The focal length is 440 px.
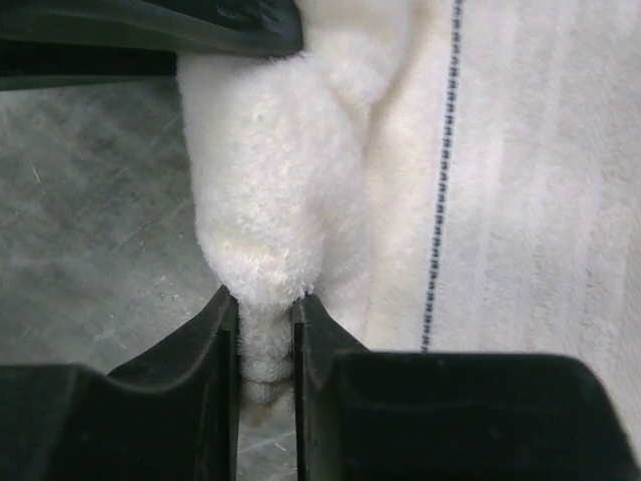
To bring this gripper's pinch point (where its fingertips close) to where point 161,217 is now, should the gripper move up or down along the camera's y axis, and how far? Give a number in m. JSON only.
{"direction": "up", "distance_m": 0.027}

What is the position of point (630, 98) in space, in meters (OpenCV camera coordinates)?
(0.100, -0.046, 0.147)

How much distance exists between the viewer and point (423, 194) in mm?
155

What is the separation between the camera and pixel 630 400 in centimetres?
15.6

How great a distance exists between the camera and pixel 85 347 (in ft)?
0.588

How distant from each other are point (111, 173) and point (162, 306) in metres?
0.060

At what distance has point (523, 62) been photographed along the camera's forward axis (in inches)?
5.83

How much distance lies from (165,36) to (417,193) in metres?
0.097

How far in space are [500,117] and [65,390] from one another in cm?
15.3

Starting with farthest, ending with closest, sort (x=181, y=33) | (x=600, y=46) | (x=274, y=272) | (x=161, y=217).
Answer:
(x=161, y=217) → (x=600, y=46) → (x=274, y=272) → (x=181, y=33)

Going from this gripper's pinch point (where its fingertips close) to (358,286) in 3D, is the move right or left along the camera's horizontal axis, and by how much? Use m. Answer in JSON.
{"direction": "right", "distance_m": 0.029}

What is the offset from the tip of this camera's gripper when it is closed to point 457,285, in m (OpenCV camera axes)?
(0.065, -0.002, 0.009)

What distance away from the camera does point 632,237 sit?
0.152m

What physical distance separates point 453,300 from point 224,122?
9.9 cm

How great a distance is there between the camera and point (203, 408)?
2.51 inches

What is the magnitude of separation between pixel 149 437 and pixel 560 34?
16.4cm

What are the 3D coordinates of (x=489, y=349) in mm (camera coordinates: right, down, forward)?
(59, 38, 158)

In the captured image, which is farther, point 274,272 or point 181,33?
point 274,272

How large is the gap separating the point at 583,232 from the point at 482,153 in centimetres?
4.3

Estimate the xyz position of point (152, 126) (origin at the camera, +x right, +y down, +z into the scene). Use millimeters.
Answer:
(-70, -47, 175)

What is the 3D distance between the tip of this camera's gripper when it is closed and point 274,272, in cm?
3.1

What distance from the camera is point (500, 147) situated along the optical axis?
0.500 feet

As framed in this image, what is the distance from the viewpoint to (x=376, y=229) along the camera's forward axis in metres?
0.157

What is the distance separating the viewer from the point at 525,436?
0.103 feet

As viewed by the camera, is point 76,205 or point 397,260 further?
point 76,205

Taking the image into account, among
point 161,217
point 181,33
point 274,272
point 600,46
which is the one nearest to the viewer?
point 181,33
